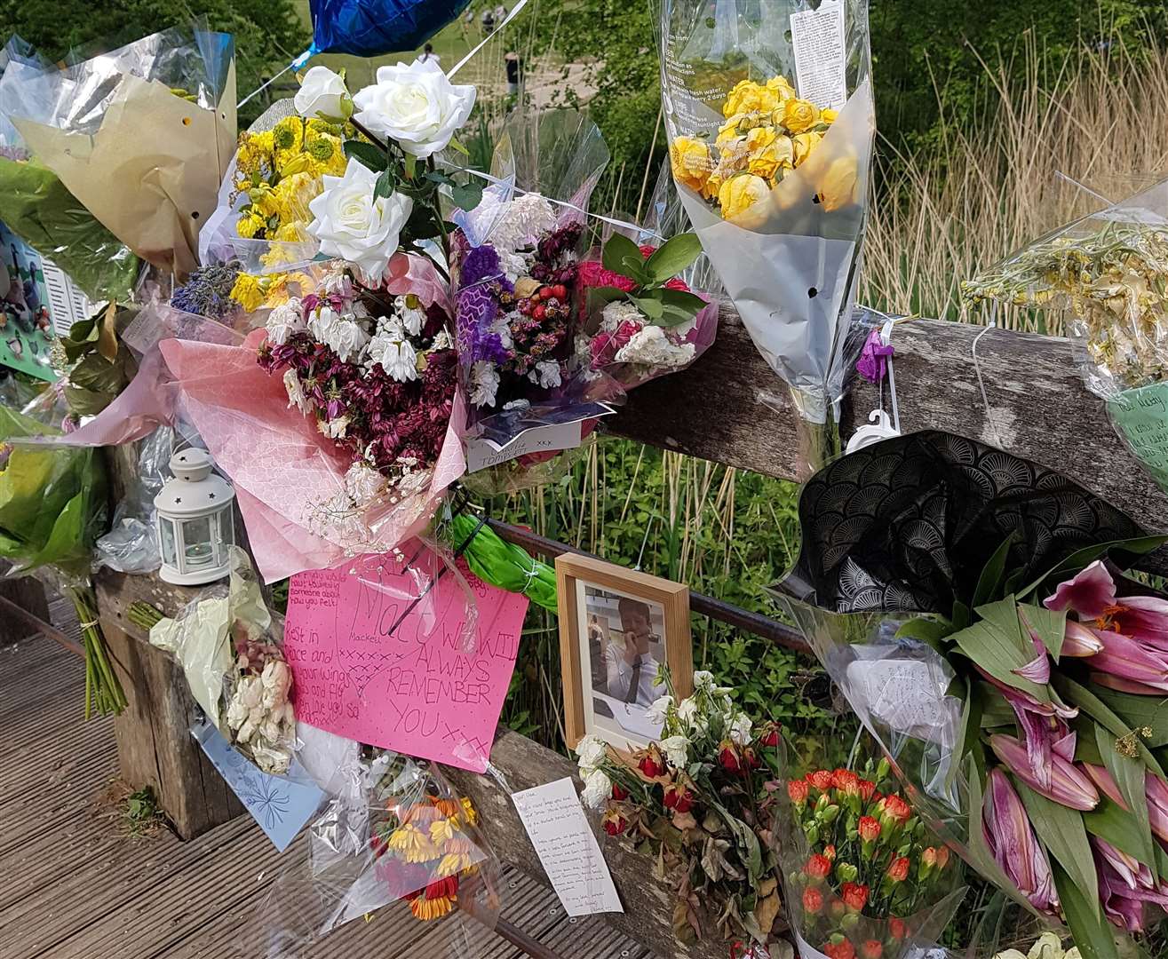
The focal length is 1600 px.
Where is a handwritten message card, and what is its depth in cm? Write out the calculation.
Position in the image: (403, 655)
Edges: (289, 614), (506, 693)
Span in the image = sqrt((506 - 289)^2 + (693 - 614)^2) = 231 px
Physical span ≈ 29.1 cm
Distance = focal length * physical span / span in the image = 1600 * 29.1 / 231 = 201.6 cm
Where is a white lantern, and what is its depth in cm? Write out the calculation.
Position in the image: (194, 520)
Edges: (193, 447), (194, 585)
Span in the image = sqrt((194 - 193)^2 + (585 - 447)^2) = 138 px
Physical span ≈ 19.3 cm
Distance = focal length * physical span / span in the image = 1600 * 19.3 / 138 = 223.8 cm
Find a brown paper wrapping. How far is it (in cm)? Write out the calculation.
Position in the image: (147, 166)
Edges: (11, 119), (218, 192)
Span in the image = sqrt((218 - 11)^2 + (192 - 119)^2) = 219 px
Physical span ≈ 26.1 cm
Distance = focal length * physical span / span in the image = 1600 * 26.1 / 219 = 190.7 cm
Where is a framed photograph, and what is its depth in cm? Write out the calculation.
Position in the image: (619, 647)
Edges: (616, 566), (622, 750)
Span in the image = sqrt((622 - 616)^2 + (750 - 566)^2) = 184 px
Physical span ≈ 21.7 cm
Distance = focal length * physical span / span in the image = 1600 * 21.7 / 184 = 188.7 cm
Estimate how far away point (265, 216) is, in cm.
177.1
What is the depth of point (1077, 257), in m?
1.391
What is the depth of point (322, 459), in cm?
170.4
